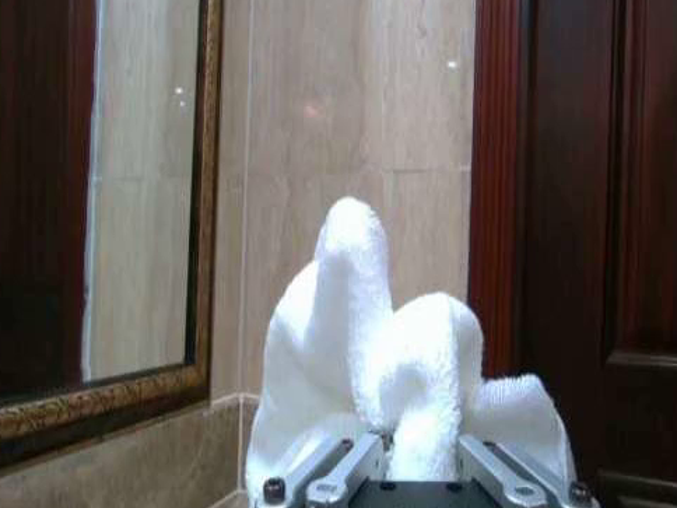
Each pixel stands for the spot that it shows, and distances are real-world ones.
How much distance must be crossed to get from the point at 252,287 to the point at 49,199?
1.075 ft

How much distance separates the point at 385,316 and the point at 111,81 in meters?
0.873

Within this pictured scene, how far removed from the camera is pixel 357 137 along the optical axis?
0.728 metres

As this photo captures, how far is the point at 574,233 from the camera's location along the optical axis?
66.7 centimetres

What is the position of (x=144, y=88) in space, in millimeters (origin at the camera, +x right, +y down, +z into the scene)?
(-347, -224, 879)

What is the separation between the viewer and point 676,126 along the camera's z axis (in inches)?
24.51

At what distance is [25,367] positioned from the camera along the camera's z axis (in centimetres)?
64.6

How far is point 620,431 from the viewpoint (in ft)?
2.060

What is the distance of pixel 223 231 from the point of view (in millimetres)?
764

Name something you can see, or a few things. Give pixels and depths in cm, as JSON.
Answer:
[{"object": "towel", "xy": [382, 353], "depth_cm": 19.4}]

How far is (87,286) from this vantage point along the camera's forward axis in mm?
873

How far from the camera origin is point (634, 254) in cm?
63.5

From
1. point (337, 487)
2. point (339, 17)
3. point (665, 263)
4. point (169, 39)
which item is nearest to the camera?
point (337, 487)

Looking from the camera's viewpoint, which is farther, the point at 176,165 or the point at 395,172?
the point at 176,165

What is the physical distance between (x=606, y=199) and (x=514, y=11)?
0.825 feet

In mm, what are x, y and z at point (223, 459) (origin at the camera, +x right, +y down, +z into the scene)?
(-179, 242, 728)

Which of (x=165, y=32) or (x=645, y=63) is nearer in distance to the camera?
(x=645, y=63)

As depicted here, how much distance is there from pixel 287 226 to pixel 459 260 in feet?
0.944
